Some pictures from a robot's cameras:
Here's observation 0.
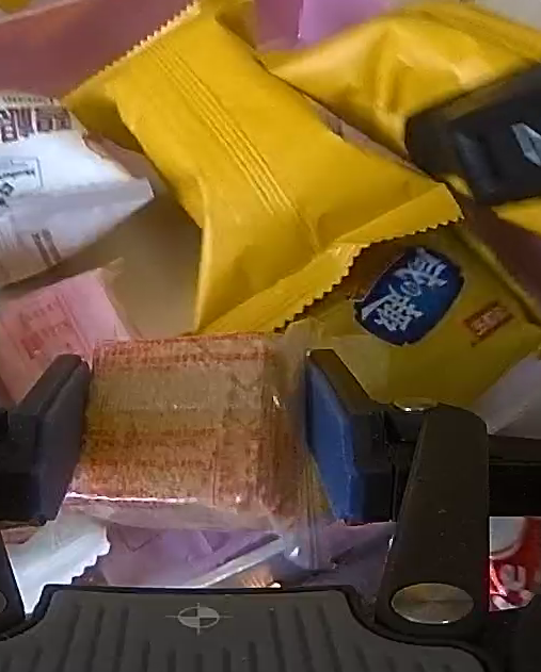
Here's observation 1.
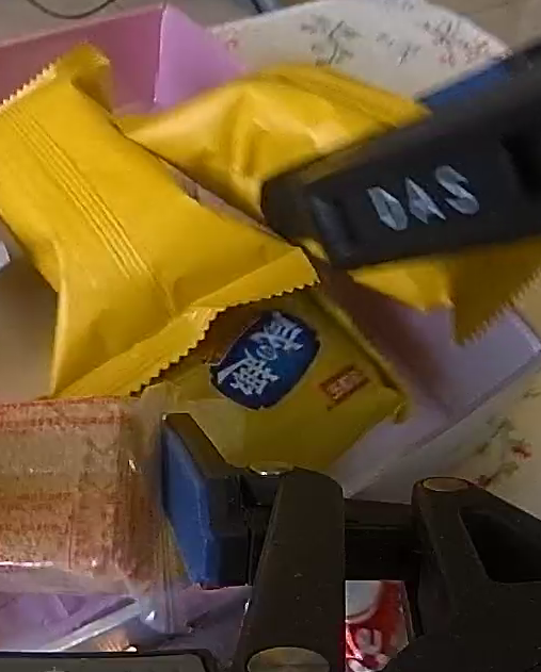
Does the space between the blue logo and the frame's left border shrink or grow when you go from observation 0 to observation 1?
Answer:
Shrink.
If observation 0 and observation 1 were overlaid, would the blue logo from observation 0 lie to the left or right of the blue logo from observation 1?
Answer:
Right.
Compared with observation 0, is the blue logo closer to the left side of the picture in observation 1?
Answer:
Yes.
